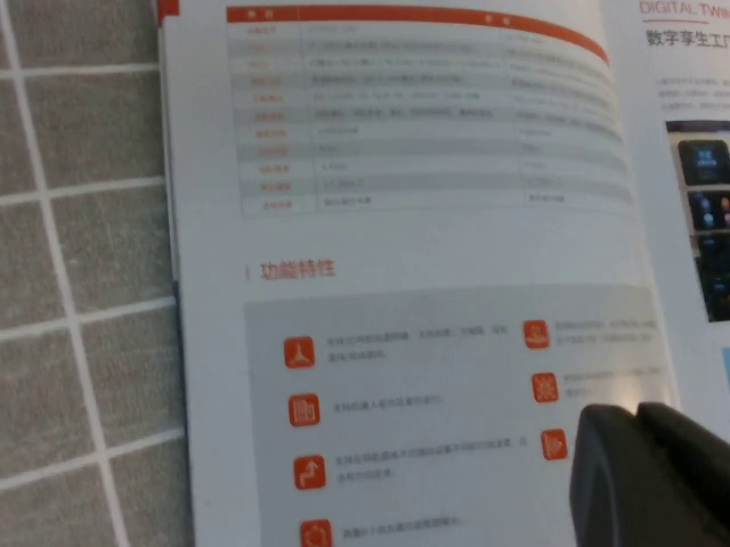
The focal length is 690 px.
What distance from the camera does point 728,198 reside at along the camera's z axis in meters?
0.334

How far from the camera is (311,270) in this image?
0.788 ft

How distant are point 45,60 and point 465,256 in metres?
0.166

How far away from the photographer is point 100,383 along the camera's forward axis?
0.223 meters

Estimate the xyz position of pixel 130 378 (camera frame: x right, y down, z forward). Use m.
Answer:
(-0.075, 0.032, 0.227)

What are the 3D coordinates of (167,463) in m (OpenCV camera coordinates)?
(-0.063, 0.059, 0.225)

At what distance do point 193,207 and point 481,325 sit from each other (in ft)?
0.365

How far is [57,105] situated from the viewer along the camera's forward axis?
242 millimetres

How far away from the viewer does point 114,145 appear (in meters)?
0.246

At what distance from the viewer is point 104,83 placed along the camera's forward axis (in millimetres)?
250

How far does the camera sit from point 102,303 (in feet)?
0.753

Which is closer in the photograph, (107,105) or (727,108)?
(107,105)

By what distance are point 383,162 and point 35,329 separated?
0.435ft

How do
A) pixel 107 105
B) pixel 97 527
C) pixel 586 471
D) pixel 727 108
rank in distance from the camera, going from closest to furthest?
pixel 586 471
pixel 97 527
pixel 107 105
pixel 727 108

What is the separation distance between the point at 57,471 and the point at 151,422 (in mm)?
30

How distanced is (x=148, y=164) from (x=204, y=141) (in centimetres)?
2.2

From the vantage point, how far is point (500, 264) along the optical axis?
263mm

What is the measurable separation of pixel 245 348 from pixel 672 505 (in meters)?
0.167

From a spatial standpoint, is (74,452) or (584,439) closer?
(584,439)

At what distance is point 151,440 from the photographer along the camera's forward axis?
0.736 ft

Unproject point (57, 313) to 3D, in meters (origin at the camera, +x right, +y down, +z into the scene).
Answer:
(-0.098, 0.010, 0.224)

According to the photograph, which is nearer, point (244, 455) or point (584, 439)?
point (584, 439)

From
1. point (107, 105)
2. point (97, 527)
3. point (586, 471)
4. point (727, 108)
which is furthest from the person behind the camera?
point (727, 108)
